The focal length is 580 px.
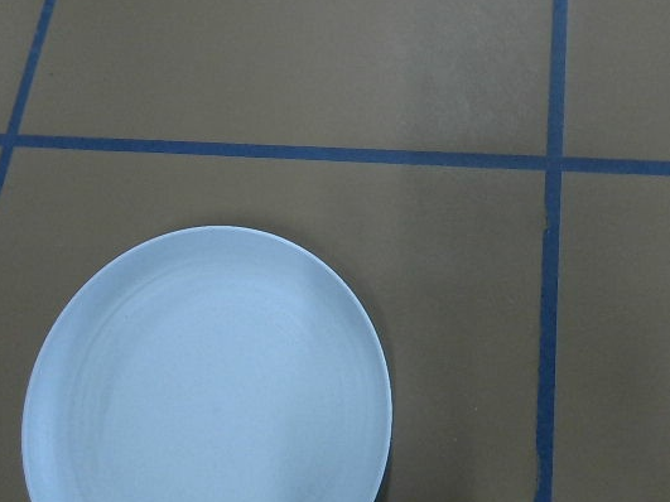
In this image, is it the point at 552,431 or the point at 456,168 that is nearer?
the point at 552,431

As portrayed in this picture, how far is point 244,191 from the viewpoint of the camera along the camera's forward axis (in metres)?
0.413

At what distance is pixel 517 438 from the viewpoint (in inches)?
13.41

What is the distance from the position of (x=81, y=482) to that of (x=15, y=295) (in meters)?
0.143

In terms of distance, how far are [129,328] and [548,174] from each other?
0.962 ft

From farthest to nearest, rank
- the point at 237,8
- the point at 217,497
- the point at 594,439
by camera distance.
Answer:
the point at 237,8 → the point at 217,497 → the point at 594,439

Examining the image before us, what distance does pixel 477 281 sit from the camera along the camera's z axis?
36.7 cm

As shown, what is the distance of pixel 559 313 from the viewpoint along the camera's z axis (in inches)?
13.92

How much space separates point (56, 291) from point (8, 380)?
0.220 feet

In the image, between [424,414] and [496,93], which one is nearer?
[424,414]

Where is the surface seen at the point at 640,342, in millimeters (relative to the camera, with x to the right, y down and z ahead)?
(182, 55, 341)

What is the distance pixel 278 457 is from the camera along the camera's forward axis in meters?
0.360

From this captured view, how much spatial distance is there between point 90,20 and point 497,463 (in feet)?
1.462

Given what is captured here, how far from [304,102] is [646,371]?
28.4cm

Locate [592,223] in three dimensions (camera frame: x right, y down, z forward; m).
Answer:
(0.163, -0.017, 0.363)

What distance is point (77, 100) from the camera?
17.99 inches

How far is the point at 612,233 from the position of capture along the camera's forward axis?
0.360 metres

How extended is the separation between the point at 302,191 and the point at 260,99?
8.0cm

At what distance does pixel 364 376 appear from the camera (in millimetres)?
353

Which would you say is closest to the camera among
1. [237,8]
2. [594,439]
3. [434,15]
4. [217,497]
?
[594,439]

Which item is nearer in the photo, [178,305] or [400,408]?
[400,408]

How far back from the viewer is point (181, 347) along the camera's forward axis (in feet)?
1.268

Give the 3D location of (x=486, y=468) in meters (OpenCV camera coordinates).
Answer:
(0.089, 0.128, 0.340)
